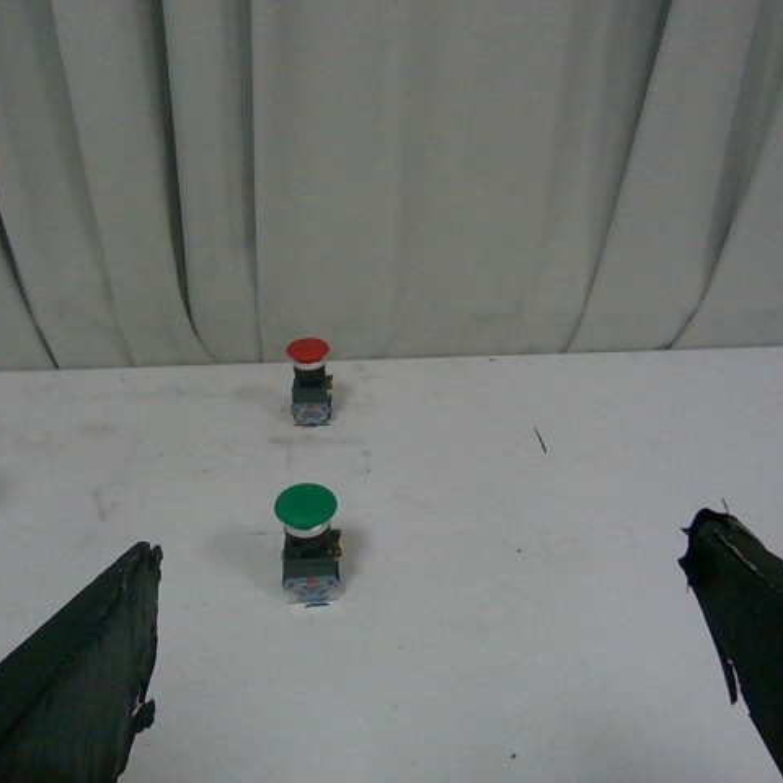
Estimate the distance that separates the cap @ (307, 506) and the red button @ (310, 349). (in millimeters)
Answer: roughly 214 mm
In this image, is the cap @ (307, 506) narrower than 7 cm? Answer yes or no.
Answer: yes
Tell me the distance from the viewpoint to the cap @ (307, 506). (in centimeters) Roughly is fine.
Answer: roughly 39 cm
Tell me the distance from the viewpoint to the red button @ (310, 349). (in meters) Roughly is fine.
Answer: roughly 0.57 m
